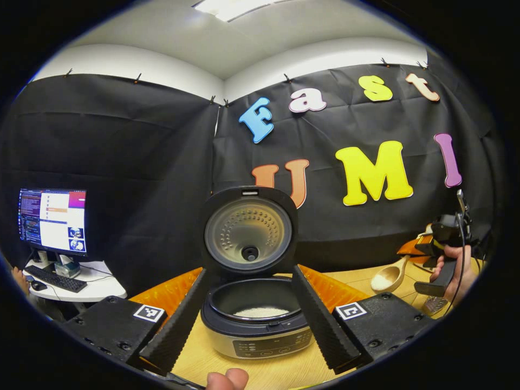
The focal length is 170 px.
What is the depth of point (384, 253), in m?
0.54
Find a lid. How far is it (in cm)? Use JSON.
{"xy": [247, 232], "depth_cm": 36.3}
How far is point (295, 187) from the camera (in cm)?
81.4
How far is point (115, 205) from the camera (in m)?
0.64
